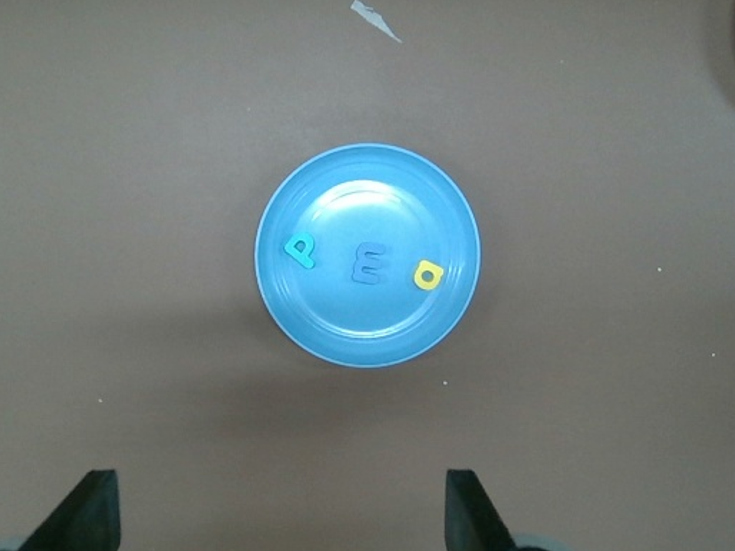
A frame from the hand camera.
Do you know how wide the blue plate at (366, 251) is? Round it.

20 centimeters

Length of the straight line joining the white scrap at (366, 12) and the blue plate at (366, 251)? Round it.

21 centimeters

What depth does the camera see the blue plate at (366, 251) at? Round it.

50 centimeters

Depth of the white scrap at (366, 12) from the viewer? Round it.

49 centimeters

